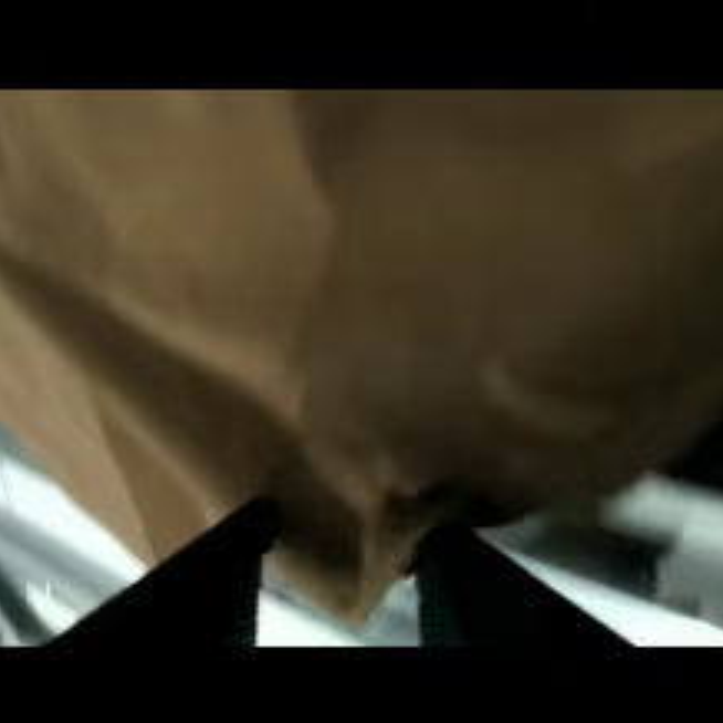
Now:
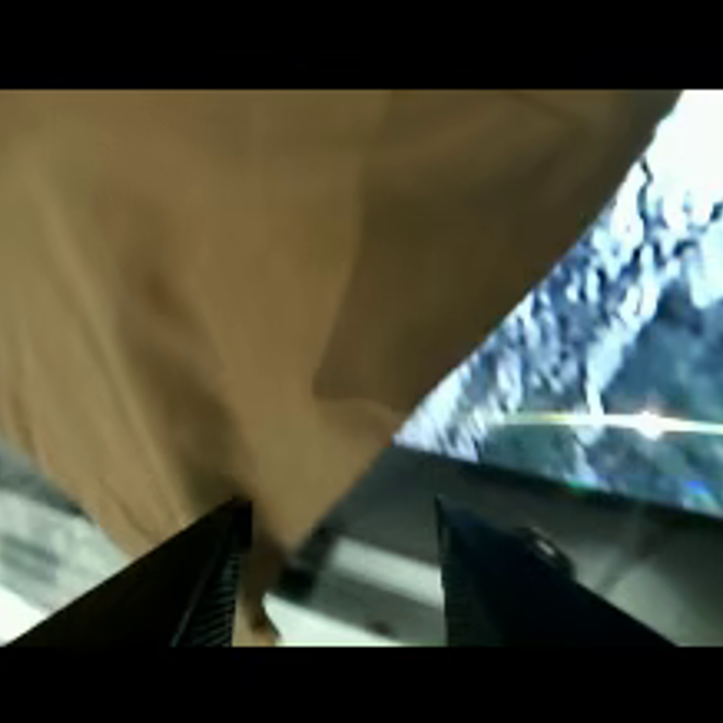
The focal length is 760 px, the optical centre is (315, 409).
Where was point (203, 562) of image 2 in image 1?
on the gripper
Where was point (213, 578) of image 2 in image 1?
on the gripper
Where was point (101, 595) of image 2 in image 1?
on the gripper
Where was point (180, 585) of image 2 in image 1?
on the gripper
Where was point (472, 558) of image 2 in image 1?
on the gripper
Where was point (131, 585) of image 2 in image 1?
on the gripper
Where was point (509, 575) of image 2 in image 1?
on the gripper
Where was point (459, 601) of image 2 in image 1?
on the gripper
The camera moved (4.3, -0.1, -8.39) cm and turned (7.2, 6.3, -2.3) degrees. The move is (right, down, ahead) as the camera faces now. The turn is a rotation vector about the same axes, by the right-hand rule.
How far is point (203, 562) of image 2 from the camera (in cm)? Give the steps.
In image 1: it moves with the camera, so can't triangulate
Estimated depth ≈ 14.6 cm
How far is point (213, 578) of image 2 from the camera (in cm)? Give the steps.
In image 1: it moves with the camera, so can't triangulate
Estimated depth ≈ 15.0 cm
